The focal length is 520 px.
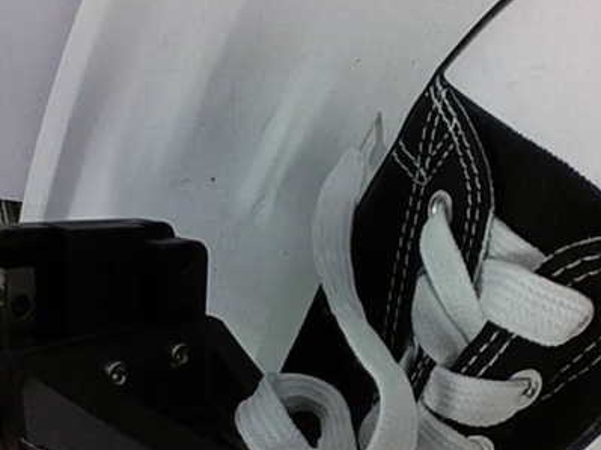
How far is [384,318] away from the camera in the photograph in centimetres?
12.0

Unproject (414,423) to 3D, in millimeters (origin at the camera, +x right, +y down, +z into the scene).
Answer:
(21, 36, 89)

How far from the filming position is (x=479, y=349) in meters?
0.083

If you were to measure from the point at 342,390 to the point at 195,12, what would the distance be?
23.4 centimetres

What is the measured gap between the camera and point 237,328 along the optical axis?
0.215m

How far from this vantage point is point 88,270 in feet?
0.421

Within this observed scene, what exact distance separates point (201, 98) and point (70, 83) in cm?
26.7

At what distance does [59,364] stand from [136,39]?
11.39 inches

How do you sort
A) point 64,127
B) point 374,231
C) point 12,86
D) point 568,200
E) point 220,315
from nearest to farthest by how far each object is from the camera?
point 568,200
point 374,231
point 220,315
point 64,127
point 12,86

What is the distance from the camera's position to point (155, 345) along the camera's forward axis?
0.411 feet

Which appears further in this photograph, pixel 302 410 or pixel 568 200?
pixel 302 410

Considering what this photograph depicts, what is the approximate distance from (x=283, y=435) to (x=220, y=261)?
0.137 m

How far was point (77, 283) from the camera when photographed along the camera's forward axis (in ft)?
0.413

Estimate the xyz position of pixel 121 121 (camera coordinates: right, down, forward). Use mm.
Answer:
(-122, -72, 336)

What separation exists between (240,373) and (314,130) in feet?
0.323

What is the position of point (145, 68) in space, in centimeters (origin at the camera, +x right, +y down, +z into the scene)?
(-10.1, -10.3, 31.9)

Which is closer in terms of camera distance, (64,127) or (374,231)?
(374,231)

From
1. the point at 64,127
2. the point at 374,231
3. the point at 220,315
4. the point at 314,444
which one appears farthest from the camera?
the point at 64,127

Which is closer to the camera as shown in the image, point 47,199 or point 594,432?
point 594,432

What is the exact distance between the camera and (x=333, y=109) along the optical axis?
186 millimetres

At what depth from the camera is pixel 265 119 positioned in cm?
21.5

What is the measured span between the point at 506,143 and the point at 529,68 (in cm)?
1.6

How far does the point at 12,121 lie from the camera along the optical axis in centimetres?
52.3
